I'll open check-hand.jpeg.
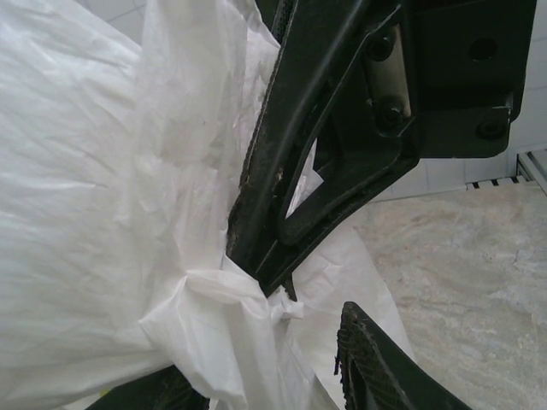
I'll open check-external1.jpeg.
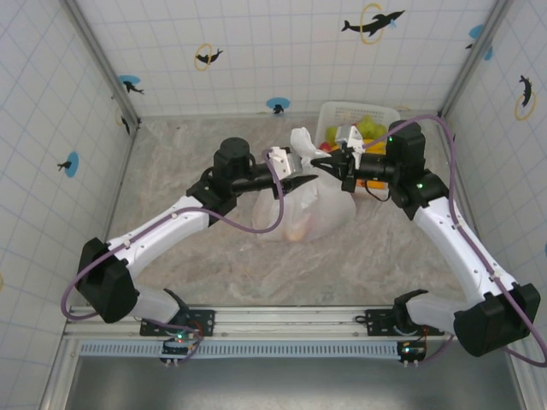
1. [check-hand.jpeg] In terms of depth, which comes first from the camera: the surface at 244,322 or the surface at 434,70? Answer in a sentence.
In the depth comparison of the surface at 244,322 and the surface at 434,70, the closer one is the surface at 244,322.
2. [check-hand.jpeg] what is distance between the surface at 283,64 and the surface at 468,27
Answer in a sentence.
Measured in 3D, the distance from the surface at 283,64 to the surface at 468,27 is 5.2 cm.
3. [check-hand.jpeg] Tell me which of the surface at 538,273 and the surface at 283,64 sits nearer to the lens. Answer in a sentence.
In the depth comparison of the surface at 538,273 and the surface at 283,64, the closer one is the surface at 283,64.
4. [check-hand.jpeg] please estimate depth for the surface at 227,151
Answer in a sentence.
The distance from the camera to the surface at 227,151 is 7.0 cm.
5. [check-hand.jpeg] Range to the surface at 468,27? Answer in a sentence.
The surface at 468,27 has a depth from the camera of 8.5 cm.
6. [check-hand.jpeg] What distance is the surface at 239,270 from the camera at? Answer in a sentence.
The scene depth at the surface at 239,270 is 6.8 cm.
